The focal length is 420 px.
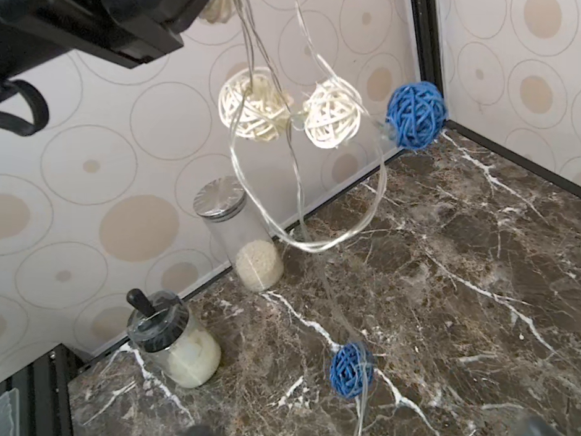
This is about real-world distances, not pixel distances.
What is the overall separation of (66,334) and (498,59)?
764mm

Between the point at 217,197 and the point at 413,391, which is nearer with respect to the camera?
the point at 413,391

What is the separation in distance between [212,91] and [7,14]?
507 mm

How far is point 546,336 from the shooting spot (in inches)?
16.83

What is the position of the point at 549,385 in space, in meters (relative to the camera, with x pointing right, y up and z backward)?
(0.271, -0.164, -0.395)

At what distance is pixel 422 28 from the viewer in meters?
0.68

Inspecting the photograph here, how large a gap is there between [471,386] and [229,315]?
339mm

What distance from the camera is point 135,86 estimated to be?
564 millimetres

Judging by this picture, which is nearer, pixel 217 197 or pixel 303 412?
pixel 303 412

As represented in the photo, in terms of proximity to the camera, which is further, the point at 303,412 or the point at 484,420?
the point at 303,412

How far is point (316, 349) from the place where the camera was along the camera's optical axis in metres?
0.53

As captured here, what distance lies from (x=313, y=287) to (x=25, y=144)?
15.08 inches

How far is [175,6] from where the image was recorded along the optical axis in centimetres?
14.6

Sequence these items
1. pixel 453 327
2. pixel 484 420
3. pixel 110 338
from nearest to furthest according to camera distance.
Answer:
pixel 484 420, pixel 453 327, pixel 110 338

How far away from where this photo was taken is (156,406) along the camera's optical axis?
0.56m

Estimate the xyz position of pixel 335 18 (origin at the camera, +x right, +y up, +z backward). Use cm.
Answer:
(7.4, 28.9, -63.3)

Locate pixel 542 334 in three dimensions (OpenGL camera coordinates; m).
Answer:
(0.287, -0.125, -0.431)

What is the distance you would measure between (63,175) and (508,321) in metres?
0.57

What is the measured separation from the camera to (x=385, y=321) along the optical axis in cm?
51.6

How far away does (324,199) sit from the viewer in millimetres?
790

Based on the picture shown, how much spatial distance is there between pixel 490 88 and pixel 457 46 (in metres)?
0.09

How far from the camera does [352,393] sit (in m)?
0.46

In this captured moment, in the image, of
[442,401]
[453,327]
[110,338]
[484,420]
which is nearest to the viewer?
[484,420]
